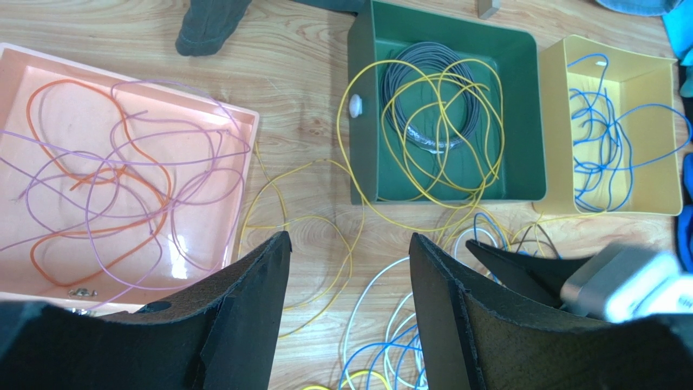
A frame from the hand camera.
The spot at pixel (548, 142) has a depth from the camera of 41 cm.
Along the camera's viewing axis, the yellow rectangular tray at (646, 199) is 46 cm out.
The distance between the lens and the pale pink glossy tray at (20, 77) is 27 cm.
Of the two, the spot at pixel (243, 20) and the spot at pixel (252, 265), the farther is the spot at pixel (243, 20).
As for the dark green rectangular tray at (521, 122) and the spot at pixel (534, 24), the farther away is the spot at pixel (534, 24).
The spot at pixel (595, 291) lies at roughly 15 cm from the camera.
A straight line from the pale pink glossy tray at (20, 77) to the spot at pixel (213, 206) would be 17 cm long.
From the viewpoint of this photo, the spot at pixel (294, 97) is 35 cm away.
